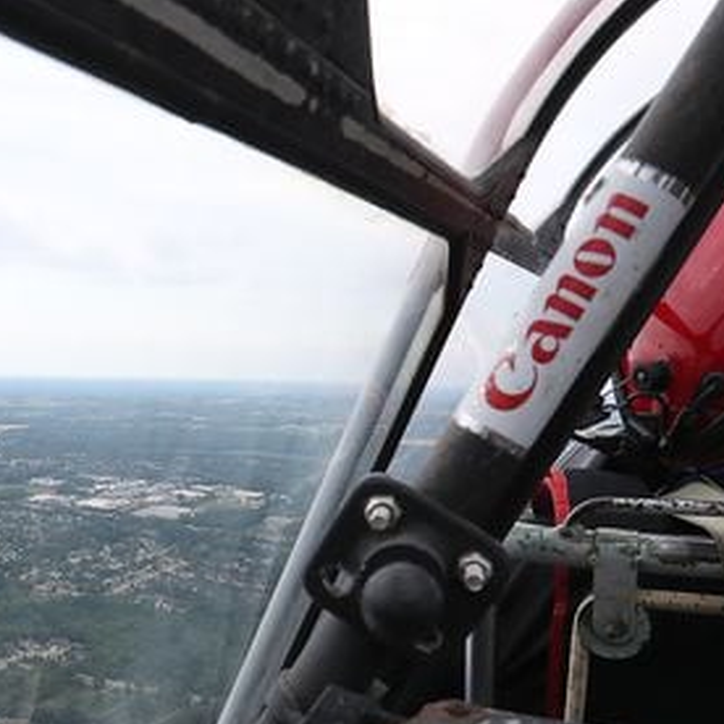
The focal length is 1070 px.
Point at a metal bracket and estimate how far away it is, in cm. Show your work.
Position in the image: (405, 567)
Edge pixels: (323, 541), (497, 599)
Size in the image = √((497 − 323)² + (599 − 541)²) = 183 px
True size ≈ 8.7 cm
Distance from the camera = focal length × true size ÷ size in the image = 1070 × 8.7 ÷ 183 = 50.9 cm
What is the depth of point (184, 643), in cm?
117.7
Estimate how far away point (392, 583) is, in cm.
50.1
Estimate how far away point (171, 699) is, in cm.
116.9
